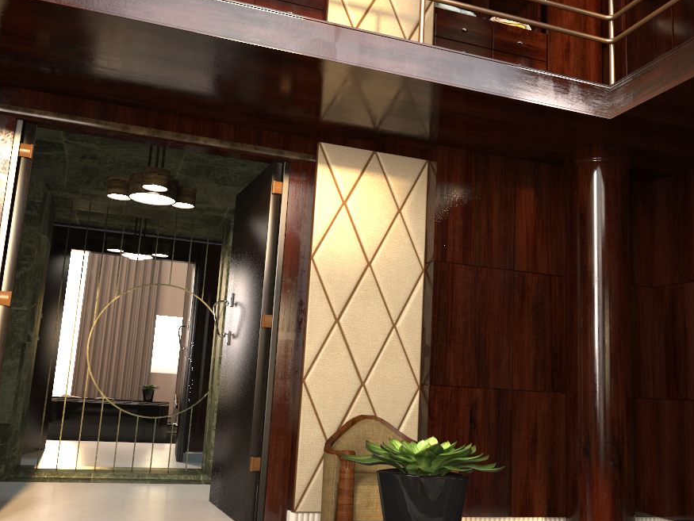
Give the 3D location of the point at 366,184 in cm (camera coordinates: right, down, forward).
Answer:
(10, -38, 355)

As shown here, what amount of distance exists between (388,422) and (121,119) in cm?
193

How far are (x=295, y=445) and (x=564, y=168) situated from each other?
1954mm

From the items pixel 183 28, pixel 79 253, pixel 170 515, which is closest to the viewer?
pixel 183 28

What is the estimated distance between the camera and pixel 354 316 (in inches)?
135

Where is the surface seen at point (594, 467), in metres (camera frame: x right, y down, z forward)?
(1.14, 0.95, 3.23)

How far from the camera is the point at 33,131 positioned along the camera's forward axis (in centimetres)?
324

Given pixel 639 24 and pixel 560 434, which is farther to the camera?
pixel 560 434

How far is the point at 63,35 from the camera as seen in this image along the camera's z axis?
2.68 m

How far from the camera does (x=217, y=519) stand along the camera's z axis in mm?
3466

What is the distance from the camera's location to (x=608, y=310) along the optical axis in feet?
11.0

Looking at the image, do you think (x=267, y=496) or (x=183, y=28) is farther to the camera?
(x=267, y=496)

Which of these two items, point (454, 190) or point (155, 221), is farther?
point (155, 221)

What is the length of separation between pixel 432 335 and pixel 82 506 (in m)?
1.99

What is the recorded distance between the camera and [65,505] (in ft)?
11.8

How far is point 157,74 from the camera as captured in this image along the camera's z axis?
298cm

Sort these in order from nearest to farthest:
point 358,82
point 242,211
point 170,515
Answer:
point 358,82 < point 170,515 < point 242,211

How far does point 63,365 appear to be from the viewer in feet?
15.5

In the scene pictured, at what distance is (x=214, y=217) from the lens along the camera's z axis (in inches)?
200

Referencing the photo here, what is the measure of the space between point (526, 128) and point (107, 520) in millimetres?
2689

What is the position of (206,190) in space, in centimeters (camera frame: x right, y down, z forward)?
(-98, -49, 491)

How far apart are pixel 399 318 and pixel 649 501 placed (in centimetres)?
166

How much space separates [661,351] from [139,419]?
3350 millimetres
